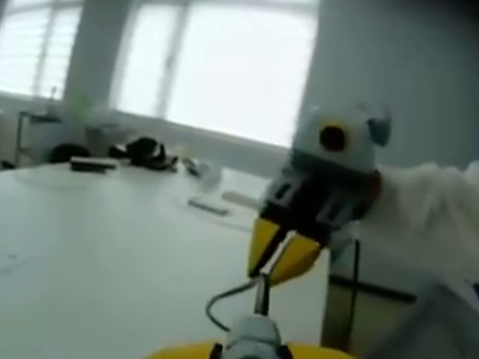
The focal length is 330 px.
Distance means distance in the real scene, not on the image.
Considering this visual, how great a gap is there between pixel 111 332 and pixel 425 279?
261.3cm

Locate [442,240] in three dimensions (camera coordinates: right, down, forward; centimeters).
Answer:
(23.3, 6.7, 32.0)

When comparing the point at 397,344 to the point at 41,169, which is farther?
the point at 41,169

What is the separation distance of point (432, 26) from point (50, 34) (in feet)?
11.97

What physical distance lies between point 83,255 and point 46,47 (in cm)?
330.7

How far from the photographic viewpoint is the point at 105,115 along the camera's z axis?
2.82 m

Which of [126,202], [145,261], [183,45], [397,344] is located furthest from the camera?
[183,45]

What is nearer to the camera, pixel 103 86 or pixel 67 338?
pixel 67 338

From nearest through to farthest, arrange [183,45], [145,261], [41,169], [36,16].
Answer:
[145,261]
[41,169]
[183,45]
[36,16]

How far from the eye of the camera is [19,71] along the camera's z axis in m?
3.06

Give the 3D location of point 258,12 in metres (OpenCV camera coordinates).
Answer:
(0.147, -1.330, 2.379)

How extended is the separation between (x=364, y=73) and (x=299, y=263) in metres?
2.34

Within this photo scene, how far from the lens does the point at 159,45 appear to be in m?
2.62

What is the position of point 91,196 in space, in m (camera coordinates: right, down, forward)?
(-0.499, 0.053, 1.023)

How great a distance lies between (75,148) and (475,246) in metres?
1.69

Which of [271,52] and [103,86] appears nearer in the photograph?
[271,52]

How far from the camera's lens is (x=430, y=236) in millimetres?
324

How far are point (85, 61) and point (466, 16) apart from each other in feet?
11.19

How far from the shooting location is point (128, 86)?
9.027 feet

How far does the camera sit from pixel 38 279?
0.51m

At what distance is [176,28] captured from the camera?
8.401ft

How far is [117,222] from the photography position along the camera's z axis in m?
0.86

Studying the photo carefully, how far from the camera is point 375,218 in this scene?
1.117 ft
